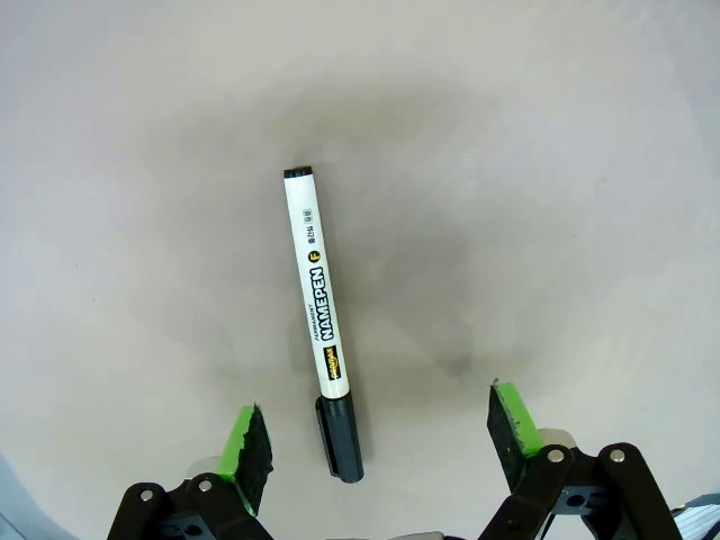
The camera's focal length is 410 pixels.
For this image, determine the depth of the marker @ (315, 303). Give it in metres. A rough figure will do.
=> 0.14 metres.
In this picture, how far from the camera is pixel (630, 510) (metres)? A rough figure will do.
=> 0.07 metres.
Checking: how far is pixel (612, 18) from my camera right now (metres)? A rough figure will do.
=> 0.11 metres.
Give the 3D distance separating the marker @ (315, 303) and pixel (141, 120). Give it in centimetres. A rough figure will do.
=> 10 centimetres.
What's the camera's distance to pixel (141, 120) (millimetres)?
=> 132 millimetres.
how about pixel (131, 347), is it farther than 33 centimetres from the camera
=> Nope.
